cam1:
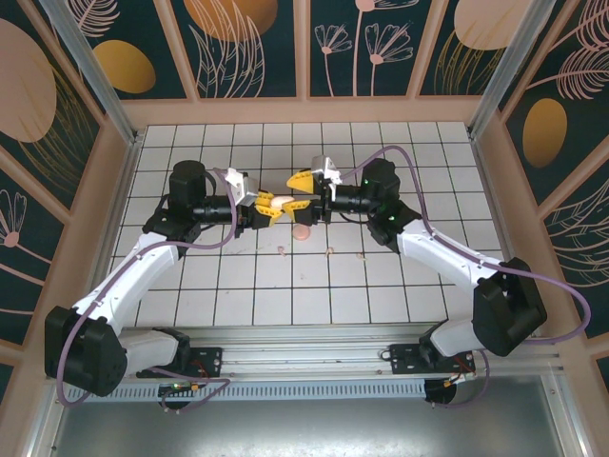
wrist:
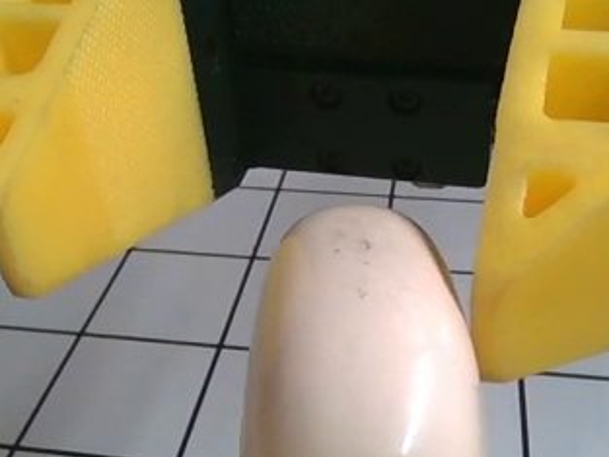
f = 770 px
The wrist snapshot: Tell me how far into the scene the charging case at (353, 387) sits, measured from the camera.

6.0 centimetres

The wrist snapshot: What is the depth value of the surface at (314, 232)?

7.8 centimetres

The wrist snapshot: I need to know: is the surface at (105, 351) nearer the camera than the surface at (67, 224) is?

no

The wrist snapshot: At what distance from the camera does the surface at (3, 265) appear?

9.3 centimetres

